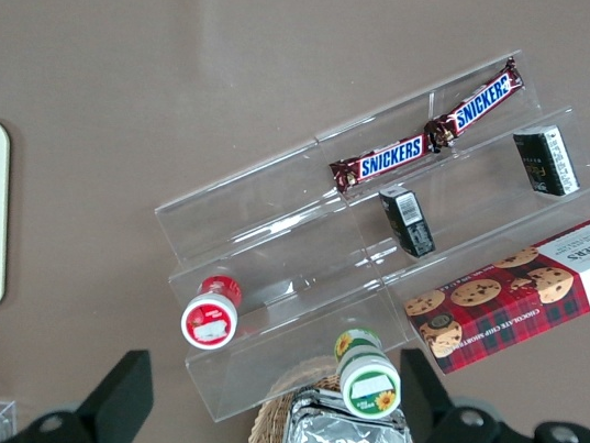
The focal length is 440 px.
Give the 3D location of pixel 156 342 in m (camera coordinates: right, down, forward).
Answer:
(-0.189, 0.165, 0.613)

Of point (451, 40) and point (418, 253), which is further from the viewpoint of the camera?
point (451, 40)

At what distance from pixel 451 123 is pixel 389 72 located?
4.63 inches

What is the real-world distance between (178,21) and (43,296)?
400 mm

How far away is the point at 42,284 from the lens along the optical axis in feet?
1.946

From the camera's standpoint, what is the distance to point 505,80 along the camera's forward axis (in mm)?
512

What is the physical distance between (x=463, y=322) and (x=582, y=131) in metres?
0.385

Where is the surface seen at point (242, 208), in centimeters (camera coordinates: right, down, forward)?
(-7.0, -1.8, 58.2)

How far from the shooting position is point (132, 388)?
13.0cm

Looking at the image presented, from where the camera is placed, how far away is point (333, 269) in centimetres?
60.0

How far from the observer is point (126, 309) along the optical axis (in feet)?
1.980

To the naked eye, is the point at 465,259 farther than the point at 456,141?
No

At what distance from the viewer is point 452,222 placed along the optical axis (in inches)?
23.55

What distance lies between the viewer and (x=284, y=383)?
0.503 meters

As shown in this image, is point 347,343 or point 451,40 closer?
point 347,343

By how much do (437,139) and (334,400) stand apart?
1.102 ft

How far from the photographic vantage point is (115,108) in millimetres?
558
